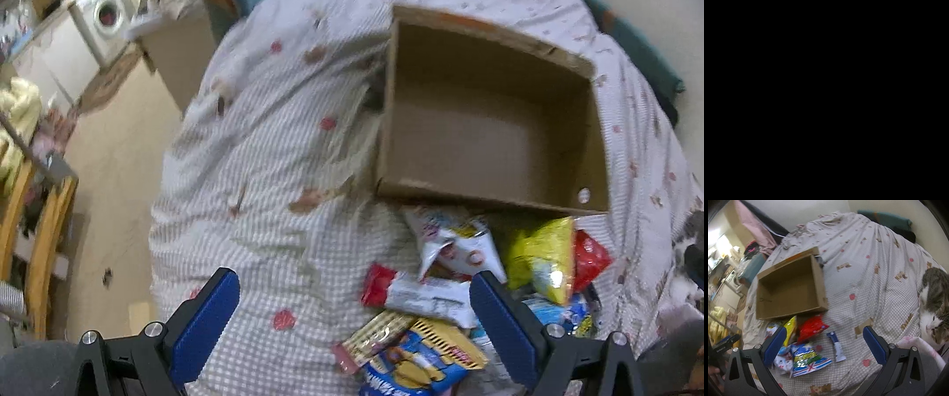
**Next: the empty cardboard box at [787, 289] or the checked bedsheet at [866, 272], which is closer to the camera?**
checked bedsheet

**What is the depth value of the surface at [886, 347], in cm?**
6.2

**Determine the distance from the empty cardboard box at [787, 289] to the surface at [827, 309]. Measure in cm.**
21.7

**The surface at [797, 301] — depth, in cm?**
37.0

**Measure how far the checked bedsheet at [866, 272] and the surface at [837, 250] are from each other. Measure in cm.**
26.2

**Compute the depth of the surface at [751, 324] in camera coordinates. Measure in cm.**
41.3

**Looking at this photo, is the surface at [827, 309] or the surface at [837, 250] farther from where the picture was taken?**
surface at [837, 250]

